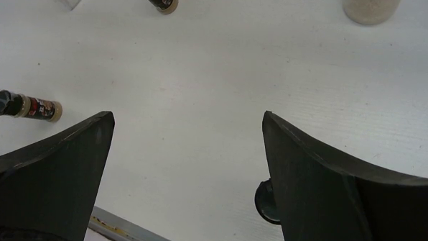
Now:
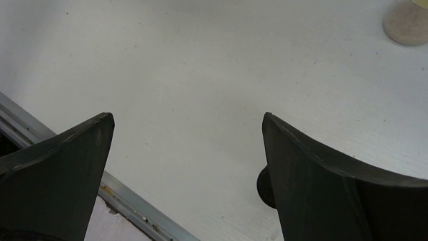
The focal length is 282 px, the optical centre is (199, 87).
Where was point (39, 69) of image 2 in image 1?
[25, 126]
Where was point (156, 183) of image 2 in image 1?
[164, 214]
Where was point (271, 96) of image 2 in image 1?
[254, 104]
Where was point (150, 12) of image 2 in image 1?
[119, 45]
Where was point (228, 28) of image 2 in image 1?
[198, 45]
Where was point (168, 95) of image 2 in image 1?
[155, 124]
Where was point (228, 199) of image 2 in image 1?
[236, 215]
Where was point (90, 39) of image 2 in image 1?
[67, 84]
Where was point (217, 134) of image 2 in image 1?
[211, 153]
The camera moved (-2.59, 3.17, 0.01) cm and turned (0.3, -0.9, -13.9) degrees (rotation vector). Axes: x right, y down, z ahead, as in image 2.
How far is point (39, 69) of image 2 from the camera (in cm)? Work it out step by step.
Same point in image 1: (25, 126)
Lens distortion: small
Without the rotation = (25, 126) rotated by (-0.3, 0.9, 13.9) degrees = (27, 85)
Parallax in y = 85 − 69 = 16 px
Pixels from centre = 85 − 87 = -2 px
Depth = (focal length × move down − pixels from centre × move ahead) ÷ parallax = (282 × 3.17 − (-2) × 0.01) ÷ 16 = (893.94 − (-0.02)) ÷ 16 = 893.96 ÷ 16 = 55.9 cm
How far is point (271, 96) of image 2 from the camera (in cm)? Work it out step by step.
Same point in image 1: (254, 104)
Lens distortion: small
Without the rotation = (254, 104) rotated by (-0.3, 0.9, 13.9) degrees = (253, 119)
Parallax in y = 119 − 96 = 23 px
Pixels from centre = 119 − 87 = 32 px
Depth = (focal length × move down − pixels from centre × move ahead) ÷ parallax = (282 × 3.17 − 32 × 0.01) ÷ 23 = (893.94 − 0.32) ÷ 23 = 893.62 ÷ 23 = 38.9 cm
